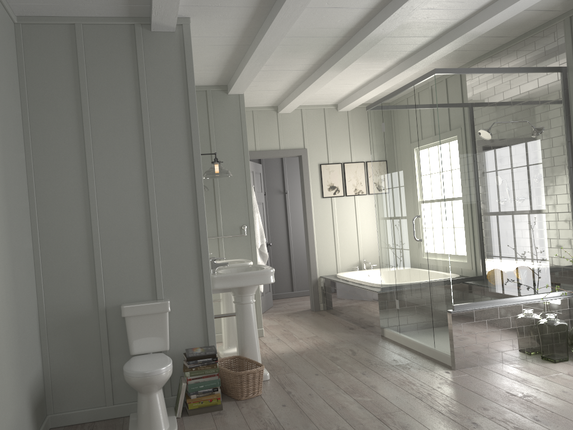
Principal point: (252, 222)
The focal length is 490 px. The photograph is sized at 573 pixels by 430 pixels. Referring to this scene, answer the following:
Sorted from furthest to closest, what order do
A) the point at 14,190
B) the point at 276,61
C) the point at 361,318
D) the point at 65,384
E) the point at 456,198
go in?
the point at 361,318, the point at 276,61, the point at 456,198, the point at 65,384, the point at 14,190

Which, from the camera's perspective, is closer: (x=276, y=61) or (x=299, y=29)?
(x=299, y=29)

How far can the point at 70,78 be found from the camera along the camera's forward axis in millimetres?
3397

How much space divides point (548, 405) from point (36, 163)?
3647 mm

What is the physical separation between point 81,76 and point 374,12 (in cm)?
220

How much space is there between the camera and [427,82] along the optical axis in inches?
157

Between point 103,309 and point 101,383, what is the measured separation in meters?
0.51

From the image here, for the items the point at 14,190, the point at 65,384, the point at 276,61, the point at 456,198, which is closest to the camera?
the point at 14,190

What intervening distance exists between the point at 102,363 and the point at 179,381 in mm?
548

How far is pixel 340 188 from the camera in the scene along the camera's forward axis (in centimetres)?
676

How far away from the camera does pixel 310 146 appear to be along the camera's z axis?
6695 millimetres

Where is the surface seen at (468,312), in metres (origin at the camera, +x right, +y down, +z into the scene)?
(1.70, 0.70, 3.88)

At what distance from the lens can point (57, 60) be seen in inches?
133

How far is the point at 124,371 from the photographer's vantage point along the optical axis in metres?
3.05

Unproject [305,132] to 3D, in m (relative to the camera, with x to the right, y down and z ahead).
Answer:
(0.72, -1.21, 6.67)

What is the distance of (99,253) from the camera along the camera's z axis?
3412 millimetres

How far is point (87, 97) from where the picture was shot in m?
3.41

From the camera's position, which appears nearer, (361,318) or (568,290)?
(568,290)

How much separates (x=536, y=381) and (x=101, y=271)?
3.15 metres

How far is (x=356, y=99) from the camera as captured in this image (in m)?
6.20

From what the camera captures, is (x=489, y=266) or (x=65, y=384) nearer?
(x=65, y=384)

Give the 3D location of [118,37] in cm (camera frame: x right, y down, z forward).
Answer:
(-93, -130, 347)

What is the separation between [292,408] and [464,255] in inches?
71.7
